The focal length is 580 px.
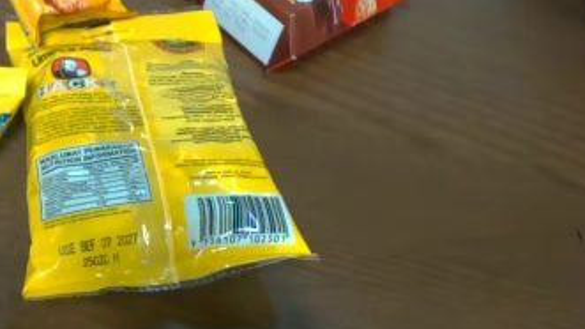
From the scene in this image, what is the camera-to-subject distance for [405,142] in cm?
33.8

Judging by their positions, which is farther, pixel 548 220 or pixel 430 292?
pixel 548 220

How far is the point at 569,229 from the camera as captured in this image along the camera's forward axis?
0.341 meters

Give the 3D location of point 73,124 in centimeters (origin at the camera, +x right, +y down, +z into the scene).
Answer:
(-9.0, -1.7, 22.6)

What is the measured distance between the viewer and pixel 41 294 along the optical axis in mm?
190

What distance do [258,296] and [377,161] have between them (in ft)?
0.370

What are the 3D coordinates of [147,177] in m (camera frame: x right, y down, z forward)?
(-0.057, 0.005, 0.219)

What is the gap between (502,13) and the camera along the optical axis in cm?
47.8

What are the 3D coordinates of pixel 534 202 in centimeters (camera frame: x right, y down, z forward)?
(13.1, 2.1, 34.5)

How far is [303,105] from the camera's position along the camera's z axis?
1.075ft

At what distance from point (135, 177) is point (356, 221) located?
0.384 feet

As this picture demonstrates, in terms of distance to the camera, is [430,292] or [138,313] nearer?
[138,313]

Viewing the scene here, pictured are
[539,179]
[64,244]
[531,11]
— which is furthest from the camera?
[531,11]

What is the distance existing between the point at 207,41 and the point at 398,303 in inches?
6.28

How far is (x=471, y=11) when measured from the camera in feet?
1.514

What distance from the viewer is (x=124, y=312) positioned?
215 millimetres

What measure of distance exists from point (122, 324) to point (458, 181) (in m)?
0.202

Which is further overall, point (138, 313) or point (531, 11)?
point (531, 11)

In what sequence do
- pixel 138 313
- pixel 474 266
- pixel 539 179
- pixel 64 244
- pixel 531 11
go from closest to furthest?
pixel 64 244 < pixel 138 313 < pixel 474 266 < pixel 539 179 < pixel 531 11

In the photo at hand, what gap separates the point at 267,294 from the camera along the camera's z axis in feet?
0.801

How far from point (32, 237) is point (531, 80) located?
0.353m

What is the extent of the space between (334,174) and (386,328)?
8.3 centimetres

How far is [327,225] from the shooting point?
0.280 meters
